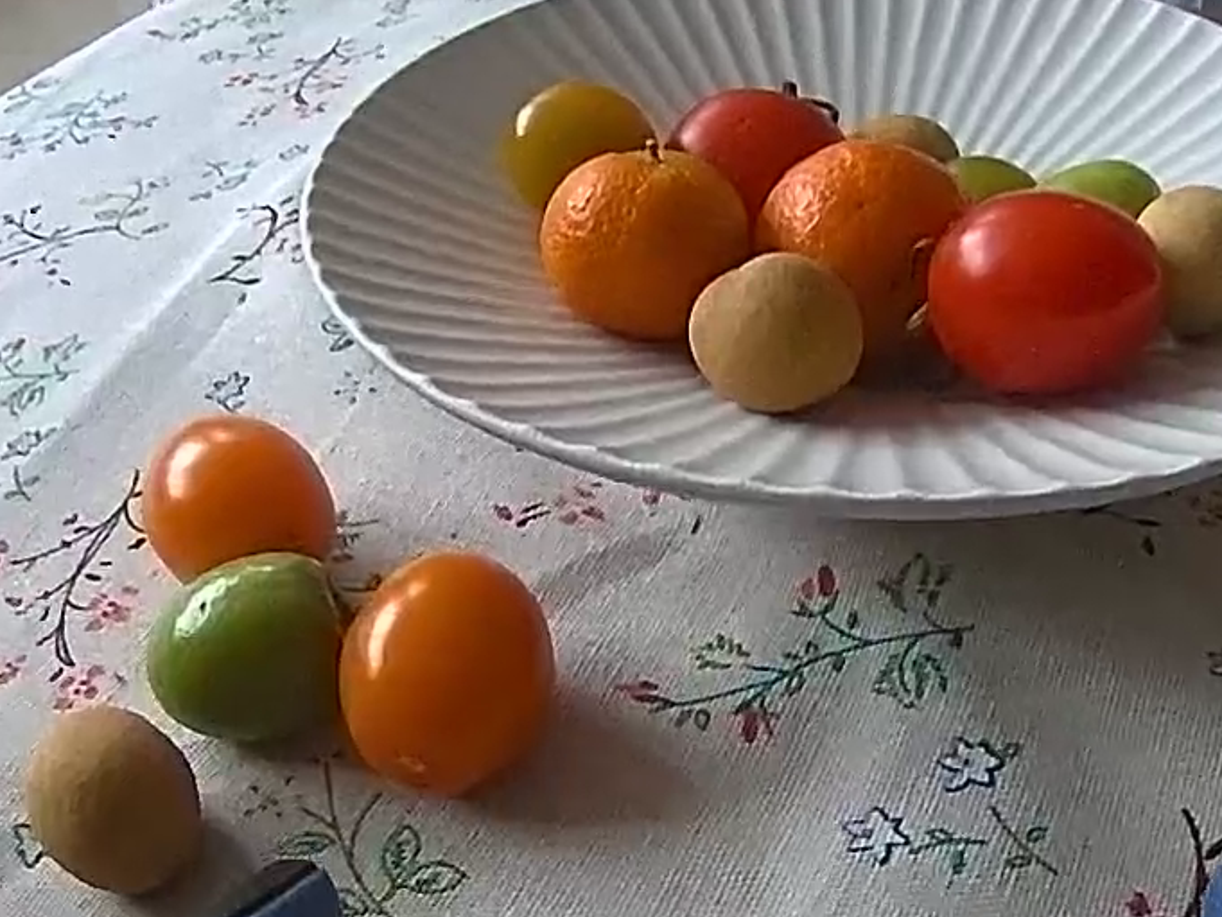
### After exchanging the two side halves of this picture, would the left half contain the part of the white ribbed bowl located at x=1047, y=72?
yes

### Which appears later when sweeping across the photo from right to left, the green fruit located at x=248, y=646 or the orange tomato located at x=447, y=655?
the green fruit

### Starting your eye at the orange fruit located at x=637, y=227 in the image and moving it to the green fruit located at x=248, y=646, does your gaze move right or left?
left

